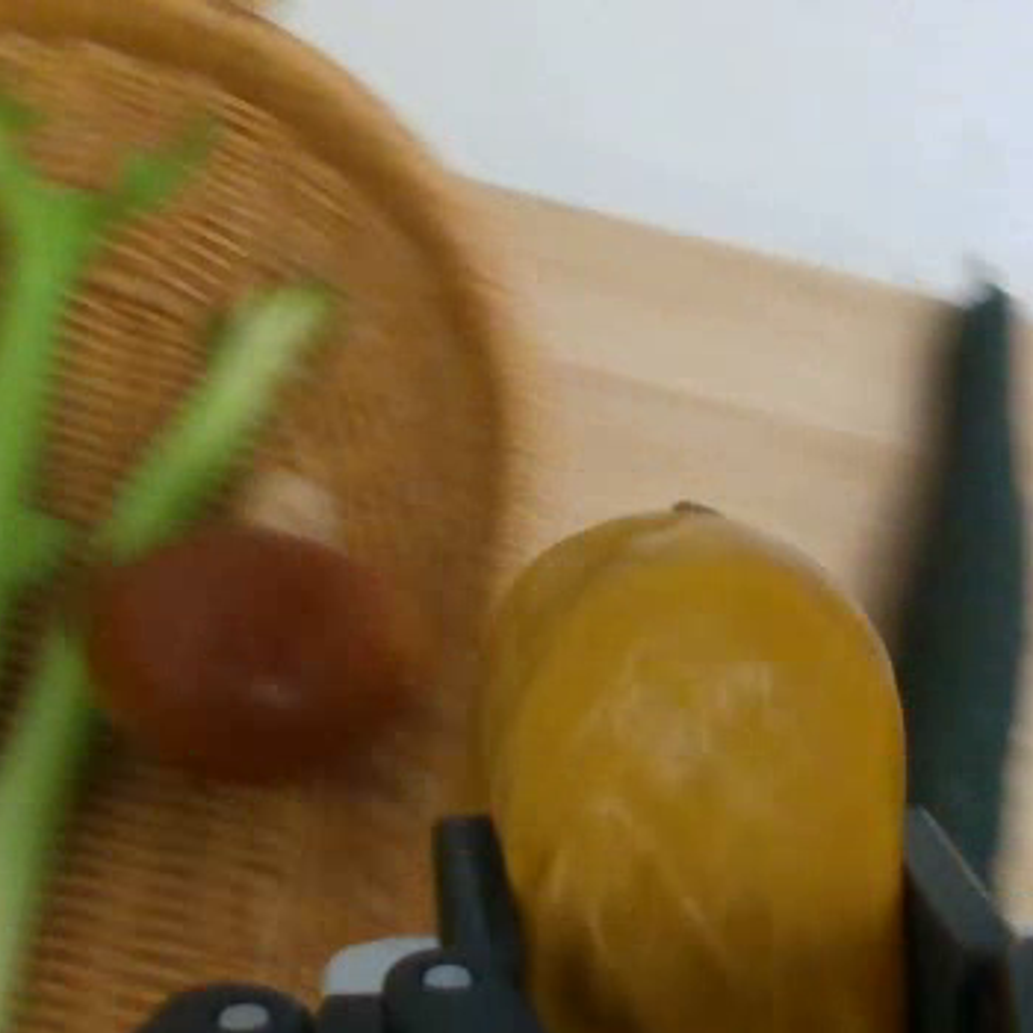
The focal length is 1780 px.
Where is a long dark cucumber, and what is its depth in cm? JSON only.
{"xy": [969, 559], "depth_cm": 44.8}
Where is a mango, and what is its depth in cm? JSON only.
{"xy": [703, 801], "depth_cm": 17.0}
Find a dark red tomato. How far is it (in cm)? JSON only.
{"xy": [243, 647], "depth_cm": 37.1}
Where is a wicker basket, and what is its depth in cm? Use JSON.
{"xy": [426, 358], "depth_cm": 43.0}
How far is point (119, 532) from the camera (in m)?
0.419
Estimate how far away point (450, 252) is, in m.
0.424
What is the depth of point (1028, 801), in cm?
44.3
